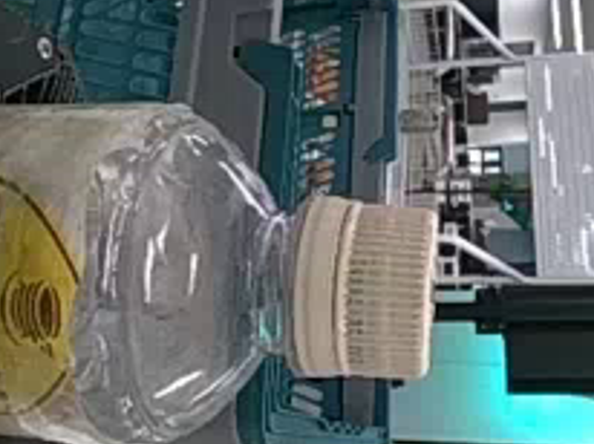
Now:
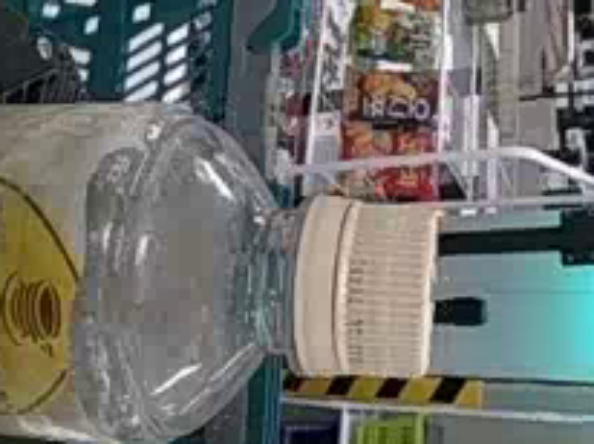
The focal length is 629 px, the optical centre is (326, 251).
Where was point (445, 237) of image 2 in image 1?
hidden
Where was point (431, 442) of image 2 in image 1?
out of view
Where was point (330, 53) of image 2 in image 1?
hidden
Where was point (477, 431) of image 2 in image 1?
out of view
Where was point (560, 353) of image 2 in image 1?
[458, 416]
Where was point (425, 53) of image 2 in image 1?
hidden
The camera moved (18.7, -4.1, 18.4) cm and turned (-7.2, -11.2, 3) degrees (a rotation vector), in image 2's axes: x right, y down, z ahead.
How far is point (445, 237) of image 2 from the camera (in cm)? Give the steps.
Match in image 1: hidden, so can't triangulate
Depth ≈ 135.5 cm
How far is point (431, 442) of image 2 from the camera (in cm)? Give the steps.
Match in image 1: out of view, so can't triangulate
Depth ≈ 179.0 cm
